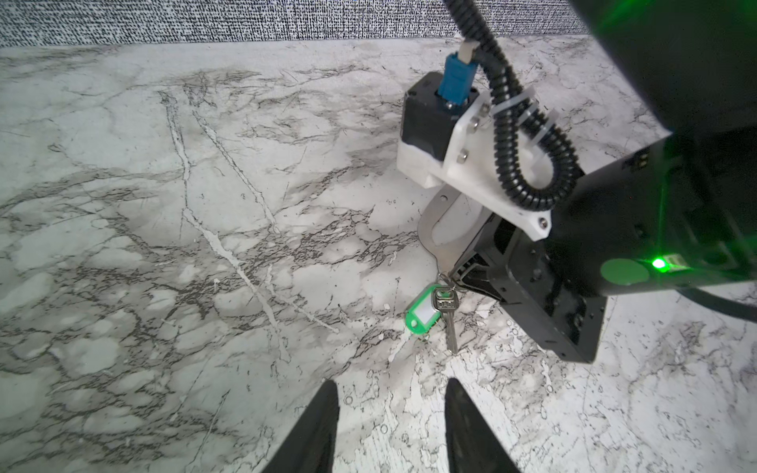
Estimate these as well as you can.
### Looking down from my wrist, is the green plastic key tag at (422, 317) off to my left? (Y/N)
N

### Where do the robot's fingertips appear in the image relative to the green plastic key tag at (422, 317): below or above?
below

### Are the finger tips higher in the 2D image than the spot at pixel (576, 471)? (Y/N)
Y

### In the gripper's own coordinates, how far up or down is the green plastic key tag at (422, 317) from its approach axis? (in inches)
down 2.5

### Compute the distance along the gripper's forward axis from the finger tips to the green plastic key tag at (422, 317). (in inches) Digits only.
4.3

